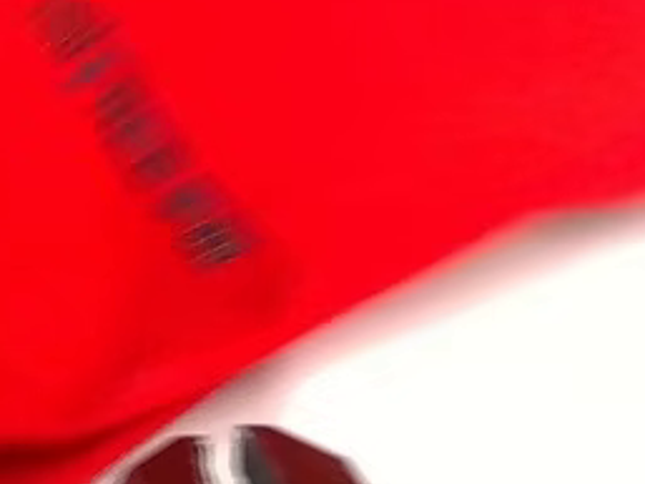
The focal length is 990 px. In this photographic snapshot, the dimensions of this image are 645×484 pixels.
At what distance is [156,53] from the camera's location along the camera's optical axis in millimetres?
157

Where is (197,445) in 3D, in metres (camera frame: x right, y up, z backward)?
(-0.012, -0.019, -0.091)

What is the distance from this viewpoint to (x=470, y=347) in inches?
4.88

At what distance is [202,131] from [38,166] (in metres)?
0.025

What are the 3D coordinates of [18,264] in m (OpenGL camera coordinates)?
(-0.043, -0.003, -0.136)

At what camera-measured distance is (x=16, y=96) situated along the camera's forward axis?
15.5 centimetres

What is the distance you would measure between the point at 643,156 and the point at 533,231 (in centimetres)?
1.9

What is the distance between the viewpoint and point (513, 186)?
0.137 metres

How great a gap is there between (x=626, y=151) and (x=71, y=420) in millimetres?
82

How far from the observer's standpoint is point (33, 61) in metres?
0.160

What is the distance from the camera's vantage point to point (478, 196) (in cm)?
13.6

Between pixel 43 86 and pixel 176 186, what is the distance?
33mm

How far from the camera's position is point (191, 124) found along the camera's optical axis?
0.148m

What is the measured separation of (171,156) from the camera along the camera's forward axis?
0.145 m

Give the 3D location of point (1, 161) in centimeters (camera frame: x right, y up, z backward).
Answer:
(-4.9, 1.3, -14.8)

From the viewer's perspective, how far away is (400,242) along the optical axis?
0.433 feet

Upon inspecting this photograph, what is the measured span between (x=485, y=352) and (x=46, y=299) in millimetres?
59
